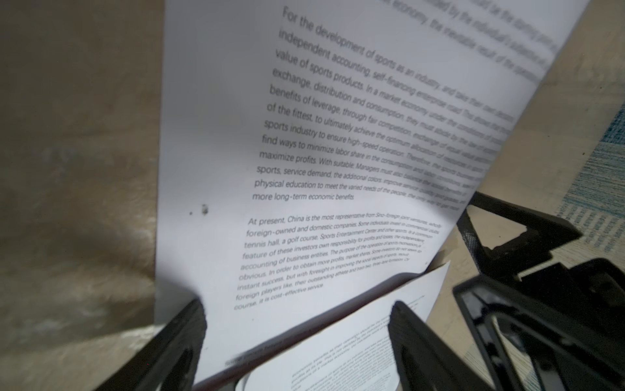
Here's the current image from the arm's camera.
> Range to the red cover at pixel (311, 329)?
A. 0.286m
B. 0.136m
B
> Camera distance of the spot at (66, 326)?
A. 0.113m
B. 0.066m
B
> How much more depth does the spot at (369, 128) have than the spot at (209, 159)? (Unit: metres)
0.026m
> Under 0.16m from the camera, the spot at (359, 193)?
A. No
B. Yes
B
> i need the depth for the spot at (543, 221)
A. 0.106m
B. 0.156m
B
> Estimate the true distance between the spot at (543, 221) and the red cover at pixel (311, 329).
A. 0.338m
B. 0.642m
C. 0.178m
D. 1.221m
C
